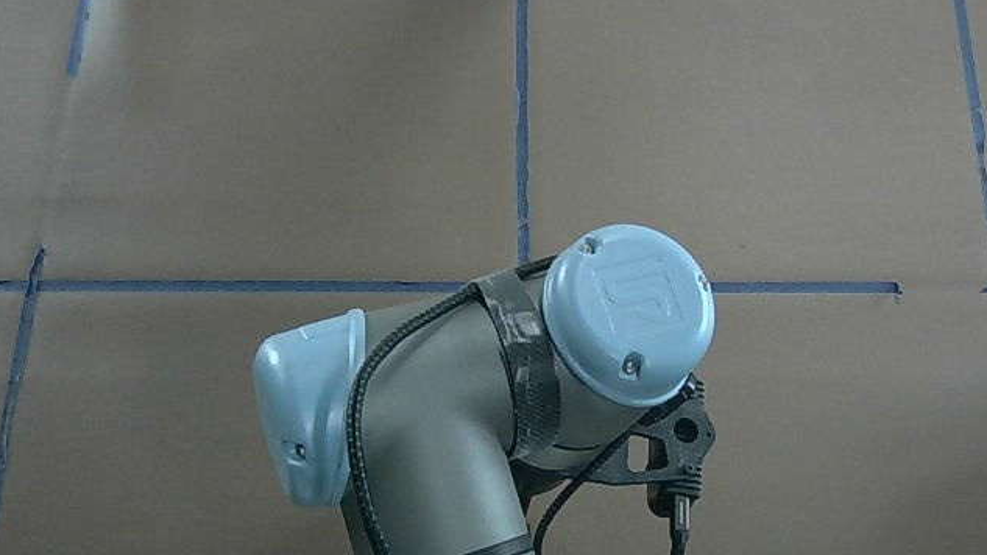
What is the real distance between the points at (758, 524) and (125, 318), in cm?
53.4
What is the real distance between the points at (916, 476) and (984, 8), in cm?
46.5
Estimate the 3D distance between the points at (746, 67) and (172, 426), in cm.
58.5
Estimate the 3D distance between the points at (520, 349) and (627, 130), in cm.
55.1
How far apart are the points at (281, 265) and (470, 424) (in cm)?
50.3
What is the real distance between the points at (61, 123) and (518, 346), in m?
0.67
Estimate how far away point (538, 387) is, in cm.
46.2
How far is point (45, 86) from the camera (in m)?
0.97
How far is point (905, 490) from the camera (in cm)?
83.6
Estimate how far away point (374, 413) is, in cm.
43.8
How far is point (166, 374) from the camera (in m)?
0.86
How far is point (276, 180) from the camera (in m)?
0.93
